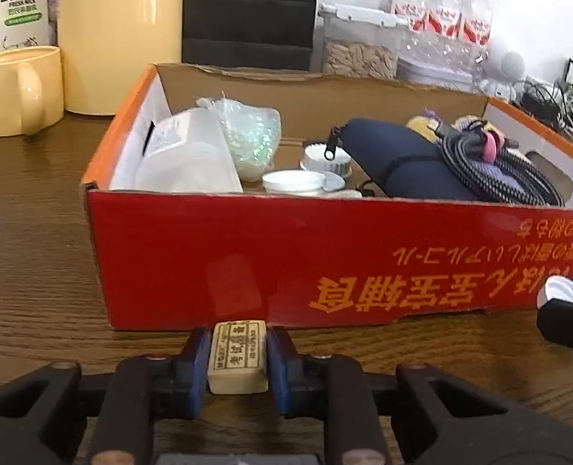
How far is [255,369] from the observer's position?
13.8 centimetres

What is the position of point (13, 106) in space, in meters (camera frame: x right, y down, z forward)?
(-0.254, -0.121, 0.329)

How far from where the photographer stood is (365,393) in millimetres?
85

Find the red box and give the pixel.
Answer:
(357, 251)

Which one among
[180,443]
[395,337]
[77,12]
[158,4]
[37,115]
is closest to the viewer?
[180,443]

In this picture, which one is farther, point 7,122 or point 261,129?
point 7,122

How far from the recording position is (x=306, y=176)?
27.4cm

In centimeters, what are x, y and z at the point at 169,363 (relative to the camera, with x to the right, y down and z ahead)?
(-2.9, 3.3, 9.9)

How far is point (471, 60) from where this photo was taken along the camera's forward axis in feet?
2.047

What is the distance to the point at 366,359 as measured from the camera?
181 mm

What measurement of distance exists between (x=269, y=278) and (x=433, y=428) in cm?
10.3

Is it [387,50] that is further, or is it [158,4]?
[387,50]

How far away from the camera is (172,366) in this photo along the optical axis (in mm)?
100

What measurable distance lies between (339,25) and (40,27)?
0.385m

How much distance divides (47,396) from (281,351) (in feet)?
0.213

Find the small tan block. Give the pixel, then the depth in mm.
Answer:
(239, 356), 141 mm

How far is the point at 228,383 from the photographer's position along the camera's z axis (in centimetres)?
13.9

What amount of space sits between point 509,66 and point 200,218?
2.272 feet

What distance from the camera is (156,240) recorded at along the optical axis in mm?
148
